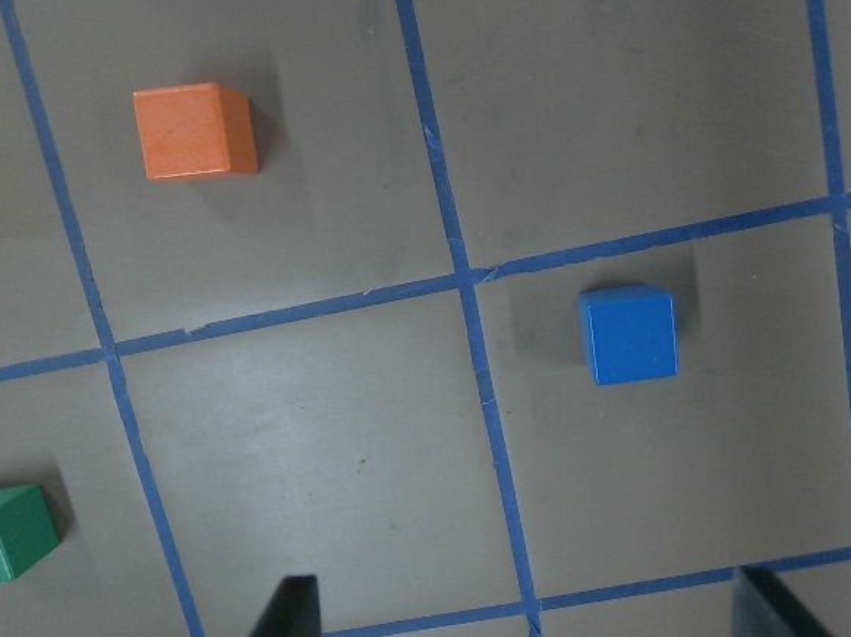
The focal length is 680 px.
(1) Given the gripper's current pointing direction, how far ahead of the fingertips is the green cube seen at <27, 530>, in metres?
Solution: 0.290 m.
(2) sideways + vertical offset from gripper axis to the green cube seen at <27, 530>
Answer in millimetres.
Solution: Move the gripper 316 mm left and 104 mm down.
